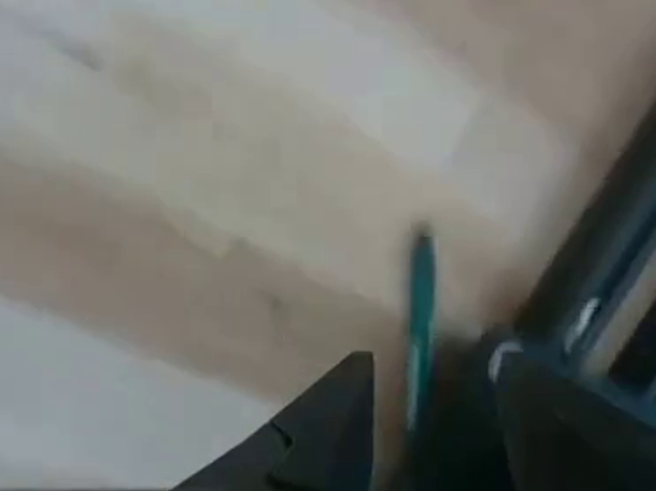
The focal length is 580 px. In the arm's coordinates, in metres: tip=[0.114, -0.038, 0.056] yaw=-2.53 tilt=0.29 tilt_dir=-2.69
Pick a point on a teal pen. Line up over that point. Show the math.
Teal pen: pixel (421, 315)
Spot straight below the gripper: (346, 243)
Error right in the picture: about 0.026 m
Error up in the picture: about -0.028 m
Picture right, in the arm's axes = (cos(yaw), sin(yaw)) = (cos(-2.53), sin(-2.53)) = (-0.819, -0.574)
Picture up, in the arm's axes = (-sin(yaw), cos(yaw)) = (0.574, -0.819)
Move = error right * picture right + error up * picture up = 0.026 * (-0.819, -0.574) + (-0.028) * (0.574, -0.819) = (-0.037, 0.008) m
Target = tip + move = (0.114, -0.038) + (-0.037, 0.008) = (0.077, -0.030) m
Length of the move = sqrt((-0.037)^2 + 0.008^2) = 0.038 m
Already lined up (within 0.02 m)? 0.038 >= 0.02, so no
